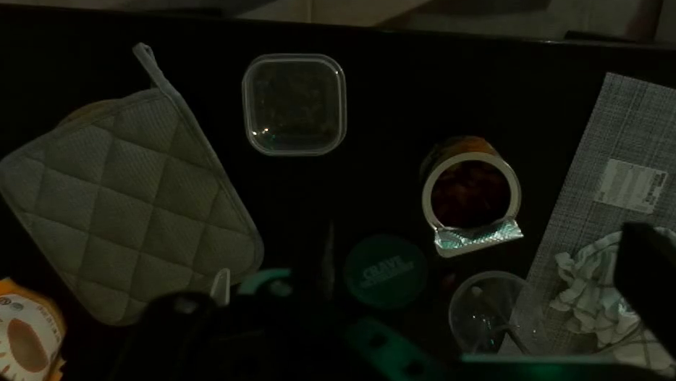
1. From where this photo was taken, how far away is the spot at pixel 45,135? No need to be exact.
52 cm
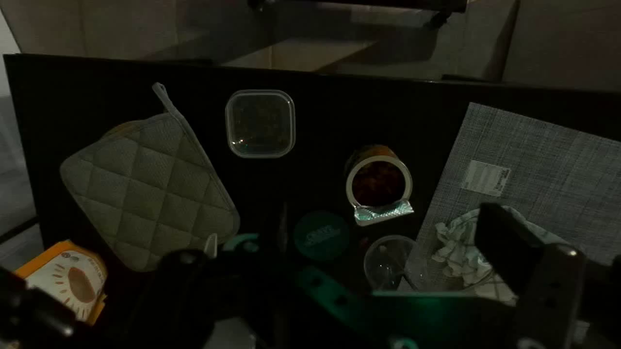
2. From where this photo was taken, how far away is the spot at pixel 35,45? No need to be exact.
127 cm
